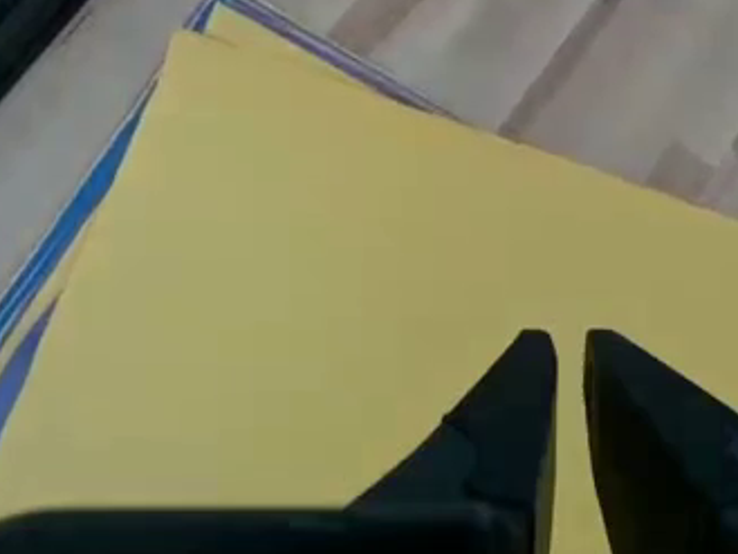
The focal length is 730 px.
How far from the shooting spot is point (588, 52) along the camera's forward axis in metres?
0.314

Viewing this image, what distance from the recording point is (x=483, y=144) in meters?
0.312

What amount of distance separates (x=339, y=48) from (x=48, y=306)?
16.2 cm

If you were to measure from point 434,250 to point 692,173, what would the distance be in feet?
0.390

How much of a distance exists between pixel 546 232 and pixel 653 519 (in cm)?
24.3

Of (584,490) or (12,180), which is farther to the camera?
(12,180)

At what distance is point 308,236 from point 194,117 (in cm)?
7.3

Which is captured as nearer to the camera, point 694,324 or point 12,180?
point 694,324

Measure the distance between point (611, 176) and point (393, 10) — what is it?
0.125 metres

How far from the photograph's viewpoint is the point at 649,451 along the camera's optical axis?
6.9cm

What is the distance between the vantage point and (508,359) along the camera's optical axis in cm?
9.2

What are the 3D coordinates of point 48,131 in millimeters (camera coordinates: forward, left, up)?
(346, 137, 64)

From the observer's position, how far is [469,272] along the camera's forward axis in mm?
306

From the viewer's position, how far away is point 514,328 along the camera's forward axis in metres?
0.300

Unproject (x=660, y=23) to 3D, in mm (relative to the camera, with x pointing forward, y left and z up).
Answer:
(310, -133, 116)

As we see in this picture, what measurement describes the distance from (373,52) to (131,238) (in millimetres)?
131

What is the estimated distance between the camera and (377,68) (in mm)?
327

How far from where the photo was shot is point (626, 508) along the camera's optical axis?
0.079m

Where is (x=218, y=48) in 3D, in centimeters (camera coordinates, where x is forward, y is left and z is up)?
(33.5, 6.5, 10.1)

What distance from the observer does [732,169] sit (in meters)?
0.297
